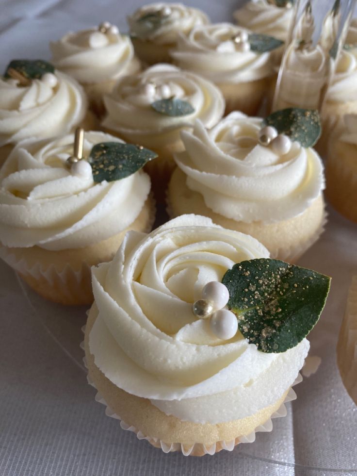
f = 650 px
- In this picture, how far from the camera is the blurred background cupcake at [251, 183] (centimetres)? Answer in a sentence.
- Relative to the camera, the blurred background cupcake at [251, 183] sits at a depth of 24.6 centimetres.
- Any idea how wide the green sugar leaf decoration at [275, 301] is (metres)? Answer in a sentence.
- A grasp on the green sugar leaf decoration at [275, 301] requires a jaw opening of about 0.028 metres.
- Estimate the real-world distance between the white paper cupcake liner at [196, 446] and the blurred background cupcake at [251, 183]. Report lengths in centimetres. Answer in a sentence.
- The Euclidean distance from the white paper cupcake liner at [196, 446] to the blurred background cupcake at [251, 183] measures 9.8 centimetres.
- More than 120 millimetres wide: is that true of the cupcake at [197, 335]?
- no
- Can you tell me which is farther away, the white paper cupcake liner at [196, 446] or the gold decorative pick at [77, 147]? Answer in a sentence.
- For the white paper cupcake liner at [196, 446] versus the gold decorative pick at [77, 147], the deeper object is the gold decorative pick.
